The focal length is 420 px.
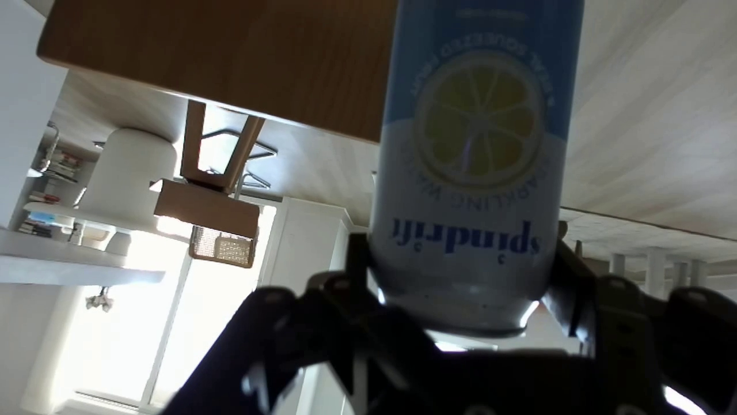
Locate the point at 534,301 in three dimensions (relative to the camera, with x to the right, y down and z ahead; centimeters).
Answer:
(5.1, 2.9, 13.2)

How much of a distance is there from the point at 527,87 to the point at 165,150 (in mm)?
3677

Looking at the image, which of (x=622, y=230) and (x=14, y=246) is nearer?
(x=14, y=246)

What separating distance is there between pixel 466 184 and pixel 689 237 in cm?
380.0

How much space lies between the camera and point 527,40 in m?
0.119

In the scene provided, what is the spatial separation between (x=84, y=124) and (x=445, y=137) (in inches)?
168.95

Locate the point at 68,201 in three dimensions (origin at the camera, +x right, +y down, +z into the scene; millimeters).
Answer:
(-3300, -72, 4611)

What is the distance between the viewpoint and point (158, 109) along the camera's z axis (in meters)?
2.803

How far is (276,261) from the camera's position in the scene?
469.9 cm

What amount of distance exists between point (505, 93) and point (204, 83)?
0.260 metres

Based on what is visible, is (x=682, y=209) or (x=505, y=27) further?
(x=682, y=209)

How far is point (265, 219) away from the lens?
504.3 centimetres

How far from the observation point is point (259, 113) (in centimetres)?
32.0

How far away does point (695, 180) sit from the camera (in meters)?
2.136

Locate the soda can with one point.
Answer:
(478, 144)

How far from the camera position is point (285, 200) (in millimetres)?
4892

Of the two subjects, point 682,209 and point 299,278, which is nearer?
point 682,209

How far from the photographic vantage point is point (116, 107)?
2.939 meters
